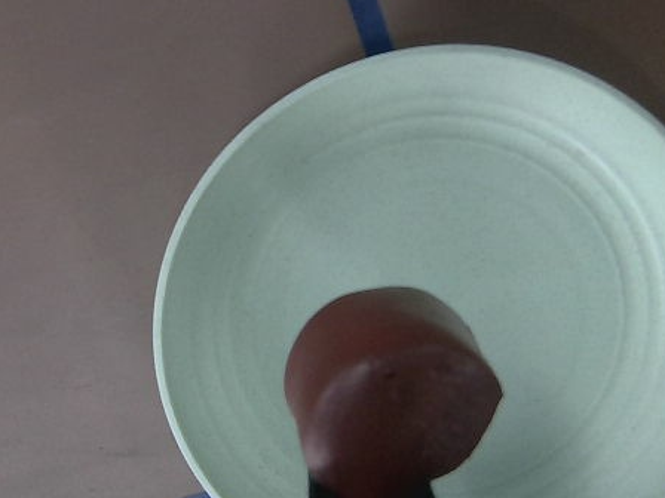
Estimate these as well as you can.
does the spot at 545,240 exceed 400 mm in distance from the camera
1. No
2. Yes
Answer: 1.
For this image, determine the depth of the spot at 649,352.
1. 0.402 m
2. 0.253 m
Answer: 2.
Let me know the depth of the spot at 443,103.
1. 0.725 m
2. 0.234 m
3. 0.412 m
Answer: 2.
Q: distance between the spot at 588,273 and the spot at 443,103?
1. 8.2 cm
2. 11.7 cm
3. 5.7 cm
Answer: 1.
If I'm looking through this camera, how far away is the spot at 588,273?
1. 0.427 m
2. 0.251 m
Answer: 2.
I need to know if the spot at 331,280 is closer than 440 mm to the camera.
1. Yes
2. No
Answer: 1.
